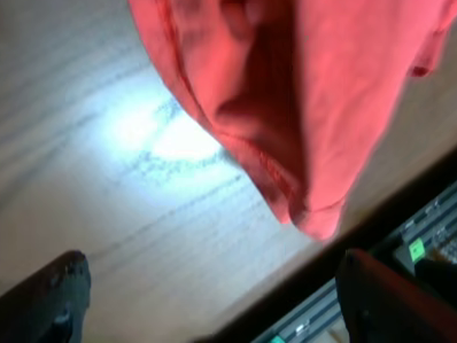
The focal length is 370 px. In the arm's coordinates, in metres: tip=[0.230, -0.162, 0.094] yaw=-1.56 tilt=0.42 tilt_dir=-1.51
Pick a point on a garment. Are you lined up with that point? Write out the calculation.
Garment: pixel (293, 20)
Where the gripper would land: (126, 122)
Gap right in the picture ≈ 0.057 m
Gap up in the picture ≈ 0.051 m
Picture right, in the arm's axes = (cos(yaw), sin(yaw)) = (cos(-1.56), sin(-1.56)) = (0.011, -1.000)
Picture up, in the arm's axes = (-sin(yaw), cos(yaw)) = (1.000, 0.011)
Move = gap right × picture right + gap up × picture up = 0.057 × (0.011, -1.000) + 0.051 × (1.000, 0.011) = (0.052, -0.056) m
Target = tip + move = (0.230, -0.162) + (0.052, -0.056) = (0.282, -0.218) m
Distance to move = √(0.052² + (-0.056)²) = 0.076 m
Lined up (within 0.02 m)? 0.076 ≥ 0.02, so no
